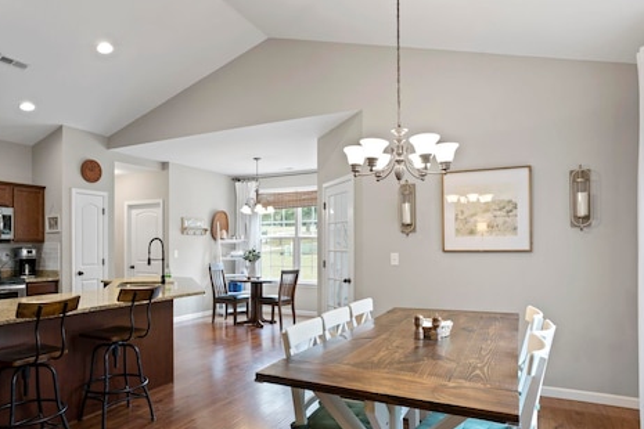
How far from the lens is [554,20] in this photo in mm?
3207

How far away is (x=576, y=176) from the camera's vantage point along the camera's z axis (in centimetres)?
369

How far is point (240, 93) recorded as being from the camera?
5.18 meters

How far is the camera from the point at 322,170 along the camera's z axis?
5.47 metres

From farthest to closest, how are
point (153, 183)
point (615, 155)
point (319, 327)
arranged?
point (153, 183), point (615, 155), point (319, 327)

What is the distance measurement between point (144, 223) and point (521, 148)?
5.68m

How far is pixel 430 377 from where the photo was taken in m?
1.73

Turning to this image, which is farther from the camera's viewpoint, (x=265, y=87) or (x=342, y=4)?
(x=265, y=87)

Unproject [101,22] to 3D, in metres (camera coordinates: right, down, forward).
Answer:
(-2.02, -1.75, 4.06)

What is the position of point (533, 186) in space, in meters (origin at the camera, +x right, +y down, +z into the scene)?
(1.72, -0.22, 3.83)

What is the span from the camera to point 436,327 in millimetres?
2450

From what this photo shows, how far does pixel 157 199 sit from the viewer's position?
706 cm

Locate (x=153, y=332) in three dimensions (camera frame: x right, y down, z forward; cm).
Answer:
(-149, 105, 382)

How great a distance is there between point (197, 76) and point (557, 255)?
4230 millimetres

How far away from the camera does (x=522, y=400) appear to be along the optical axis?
1718 millimetres

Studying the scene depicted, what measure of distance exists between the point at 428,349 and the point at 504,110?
2.54 metres

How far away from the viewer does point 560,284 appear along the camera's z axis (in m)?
3.73

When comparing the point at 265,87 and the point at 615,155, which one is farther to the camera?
the point at 265,87

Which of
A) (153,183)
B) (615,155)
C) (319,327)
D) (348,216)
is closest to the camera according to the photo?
(319,327)

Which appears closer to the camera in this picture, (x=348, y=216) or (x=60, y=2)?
(x=60, y=2)

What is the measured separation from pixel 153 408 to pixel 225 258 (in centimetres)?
496

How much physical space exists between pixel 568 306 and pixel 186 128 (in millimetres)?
4454

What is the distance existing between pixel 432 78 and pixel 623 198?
1799 mm
